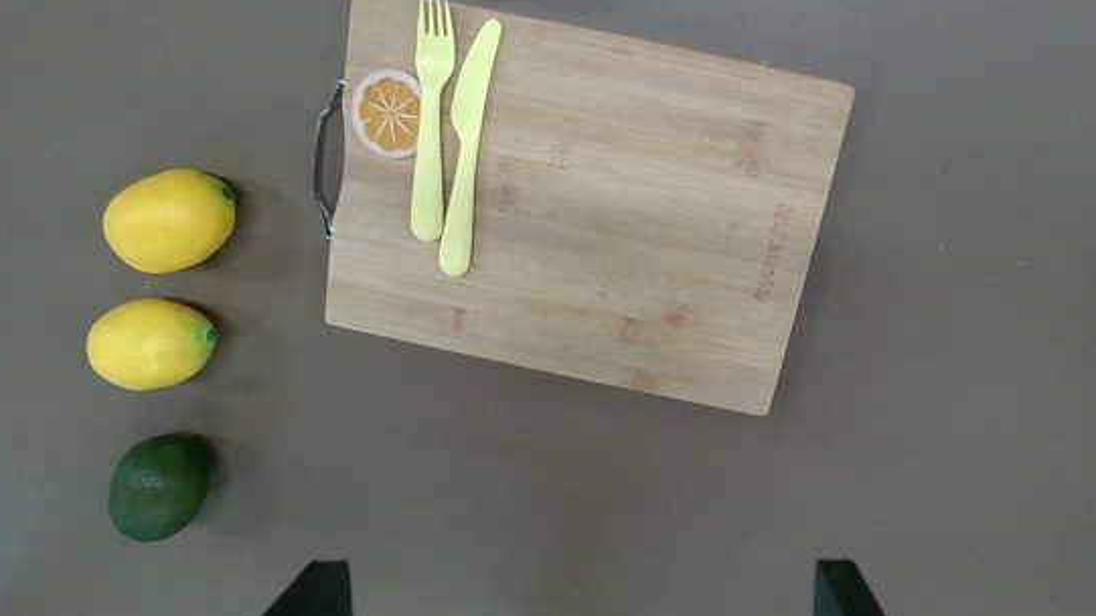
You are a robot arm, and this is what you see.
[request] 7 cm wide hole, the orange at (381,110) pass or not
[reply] Yes.
